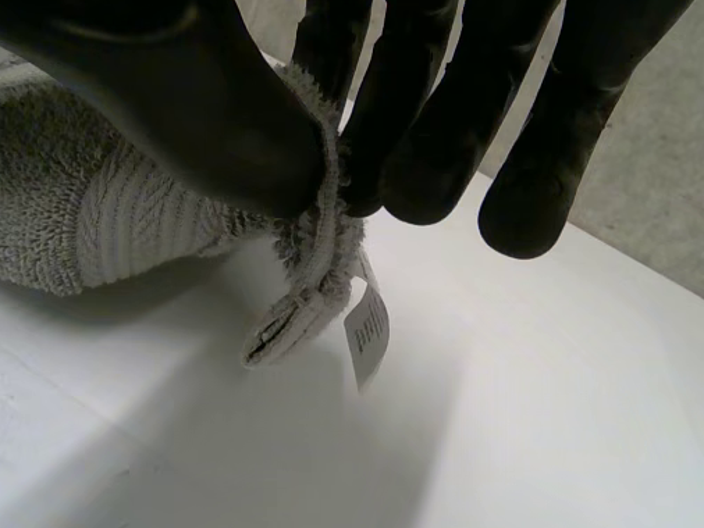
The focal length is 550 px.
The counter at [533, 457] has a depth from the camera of 0.235 m.
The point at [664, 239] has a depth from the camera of 0.599 m.
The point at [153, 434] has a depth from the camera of 0.162 m.
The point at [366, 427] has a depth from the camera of 0.203 m.
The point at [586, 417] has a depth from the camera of 0.280 m.
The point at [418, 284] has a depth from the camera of 0.313 m.
